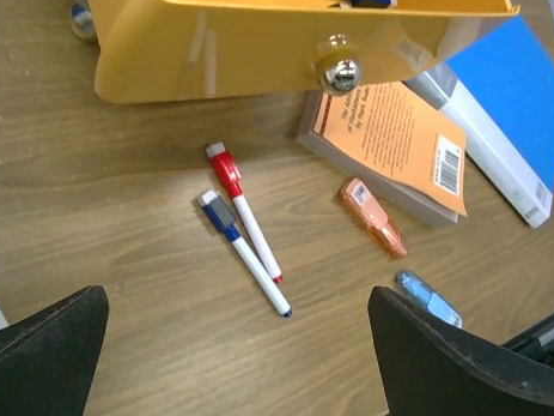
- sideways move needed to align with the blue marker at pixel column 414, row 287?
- 5.8 in to the right
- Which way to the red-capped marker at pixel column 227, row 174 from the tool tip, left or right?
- Left
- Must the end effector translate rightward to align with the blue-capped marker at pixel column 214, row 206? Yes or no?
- No
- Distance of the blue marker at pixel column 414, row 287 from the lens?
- 16.5 in
